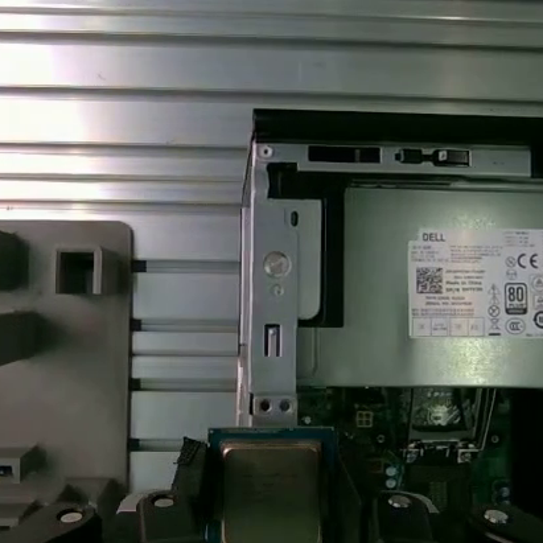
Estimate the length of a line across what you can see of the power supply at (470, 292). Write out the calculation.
Actual size ≈ 7.7 cm
Edge pixels: (470, 186), (470, 385)
Apparent size = 385 - 186 = 199 px
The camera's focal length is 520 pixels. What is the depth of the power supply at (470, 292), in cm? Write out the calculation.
Distance = focal length · actual size / apparent size = 520 · 7.7 / 199 = 20.1 cm
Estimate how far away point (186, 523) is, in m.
0.098
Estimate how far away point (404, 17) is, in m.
0.373
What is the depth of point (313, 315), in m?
0.187
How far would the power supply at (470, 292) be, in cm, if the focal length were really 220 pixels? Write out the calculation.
Distance = focal length · actual size / apparent size = 220 · 7.7 / 199 = 8.5 cm
